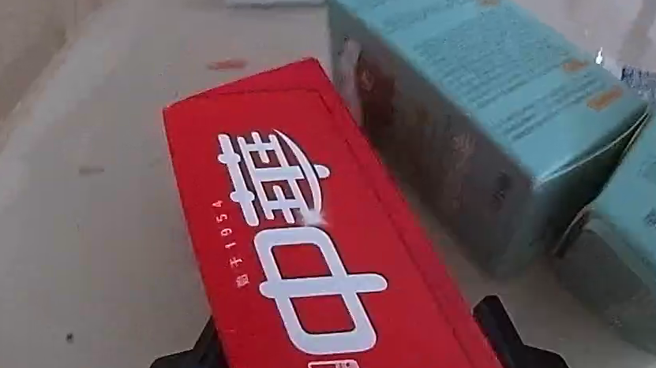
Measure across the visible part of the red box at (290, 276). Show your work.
Real size ≈ 4.4 cm
Endpoints: (211, 307), (420, 227)
Size in pixels = √((420 − 211)² + (307 − 227)²) = 224 px
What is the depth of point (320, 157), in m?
0.108
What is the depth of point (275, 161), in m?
0.107
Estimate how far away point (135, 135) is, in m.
0.164
